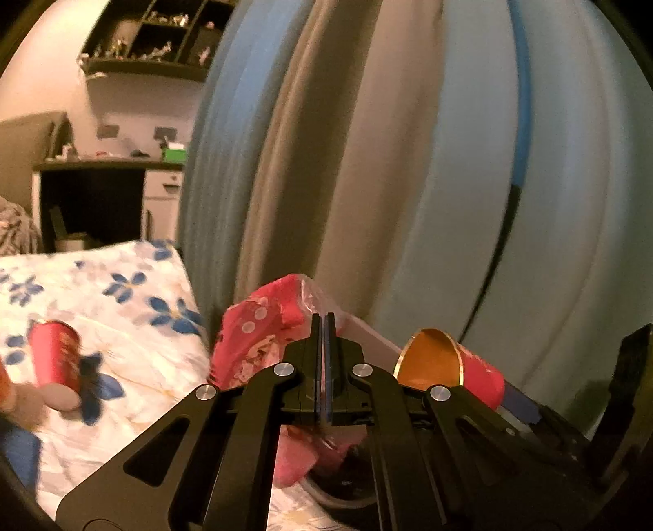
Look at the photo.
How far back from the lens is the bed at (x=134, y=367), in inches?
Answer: Close to 8.2 in.
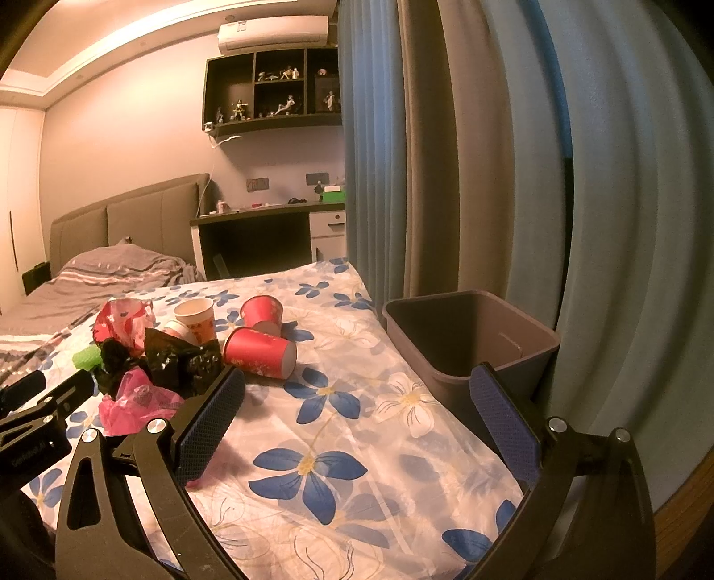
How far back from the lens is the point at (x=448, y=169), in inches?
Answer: Close to 20.3 in.
